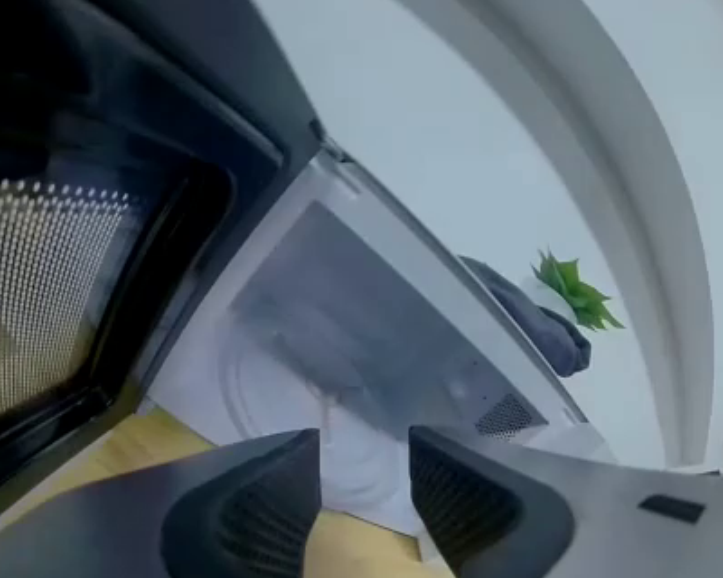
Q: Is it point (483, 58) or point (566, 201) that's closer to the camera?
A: point (483, 58)
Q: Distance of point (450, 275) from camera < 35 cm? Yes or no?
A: yes
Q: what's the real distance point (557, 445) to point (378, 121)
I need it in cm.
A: roughly 51.0 cm
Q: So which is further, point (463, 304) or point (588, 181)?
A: point (588, 181)
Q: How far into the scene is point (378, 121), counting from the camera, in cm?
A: roughly 41.7 cm
